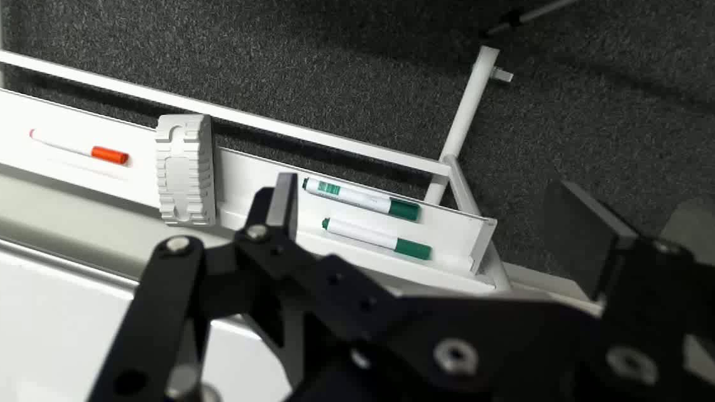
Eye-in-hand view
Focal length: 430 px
If the image were mistakenly rotated a full 360 degrees, which side of centre would the whitish-grey eraser land on, left or right?
left
For someone facing the lens head-on, which arm, right or left, could reach the whitish-grey eraser without crossing their body?
right
